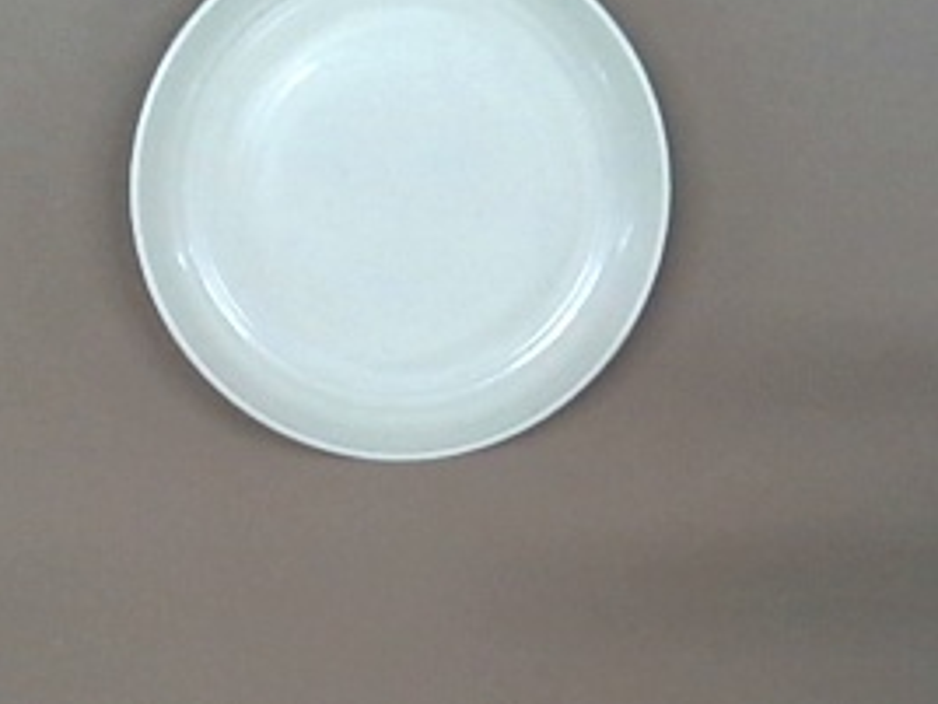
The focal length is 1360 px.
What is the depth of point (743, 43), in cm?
50.8
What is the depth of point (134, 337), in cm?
53.8
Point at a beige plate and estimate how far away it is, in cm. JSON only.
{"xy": [400, 187], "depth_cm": 51.8}
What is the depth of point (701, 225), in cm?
52.5
